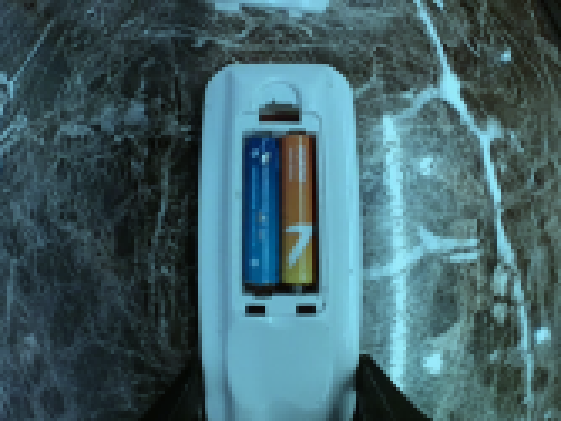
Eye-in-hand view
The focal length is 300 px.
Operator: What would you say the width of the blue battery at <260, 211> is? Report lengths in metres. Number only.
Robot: 0.010
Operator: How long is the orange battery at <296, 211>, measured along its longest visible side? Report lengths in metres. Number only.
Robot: 0.043
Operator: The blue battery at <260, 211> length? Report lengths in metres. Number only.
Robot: 0.043
